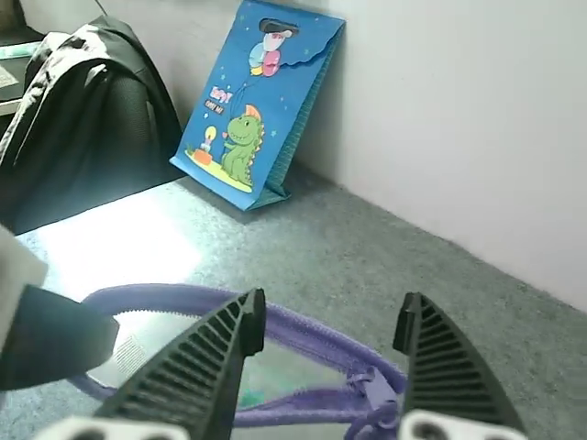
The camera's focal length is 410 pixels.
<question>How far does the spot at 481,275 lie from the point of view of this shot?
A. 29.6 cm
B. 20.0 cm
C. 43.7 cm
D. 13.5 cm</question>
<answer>C.</answer>
